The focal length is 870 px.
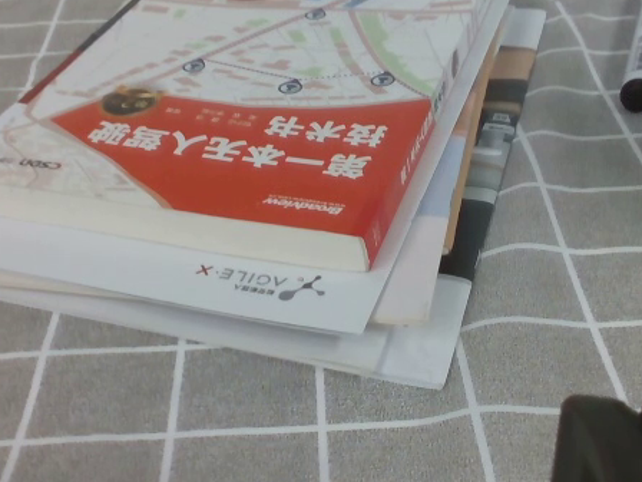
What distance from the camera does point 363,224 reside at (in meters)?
0.306

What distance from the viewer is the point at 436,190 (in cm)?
34.4

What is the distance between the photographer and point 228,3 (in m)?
0.458

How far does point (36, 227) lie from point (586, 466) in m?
0.283

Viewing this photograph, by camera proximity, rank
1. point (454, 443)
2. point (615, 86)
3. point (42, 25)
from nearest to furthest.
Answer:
1. point (454, 443)
2. point (615, 86)
3. point (42, 25)

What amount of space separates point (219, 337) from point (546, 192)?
0.503 ft

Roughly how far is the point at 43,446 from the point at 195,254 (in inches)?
3.47

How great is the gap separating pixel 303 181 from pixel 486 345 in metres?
0.091

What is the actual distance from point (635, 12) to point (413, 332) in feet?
0.921

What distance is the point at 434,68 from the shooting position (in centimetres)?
38.9

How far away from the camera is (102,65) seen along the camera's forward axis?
1.358 ft

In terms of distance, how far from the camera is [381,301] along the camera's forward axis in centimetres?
29.8

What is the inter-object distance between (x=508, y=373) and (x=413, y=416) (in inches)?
1.45

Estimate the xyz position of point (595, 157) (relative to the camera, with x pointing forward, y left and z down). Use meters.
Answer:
(0.386, -0.119, -0.036)

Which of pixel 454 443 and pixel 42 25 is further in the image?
pixel 42 25

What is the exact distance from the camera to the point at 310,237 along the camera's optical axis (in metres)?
0.307

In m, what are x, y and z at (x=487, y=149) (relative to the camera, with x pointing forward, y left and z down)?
(0.390, -0.074, -0.040)

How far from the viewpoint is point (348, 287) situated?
303 mm

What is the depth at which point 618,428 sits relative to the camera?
101 mm

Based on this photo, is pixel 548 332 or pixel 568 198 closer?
pixel 548 332

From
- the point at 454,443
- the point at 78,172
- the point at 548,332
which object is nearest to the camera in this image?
the point at 454,443

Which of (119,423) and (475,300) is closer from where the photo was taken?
(119,423)

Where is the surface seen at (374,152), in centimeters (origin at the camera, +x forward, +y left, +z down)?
(34.0, -2.1, -3.4)
